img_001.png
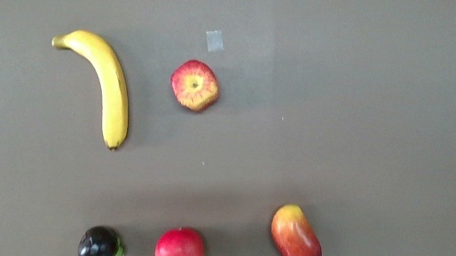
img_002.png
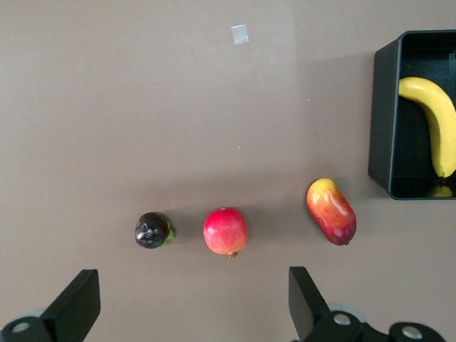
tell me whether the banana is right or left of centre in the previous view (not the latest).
Left

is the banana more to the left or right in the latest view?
Right

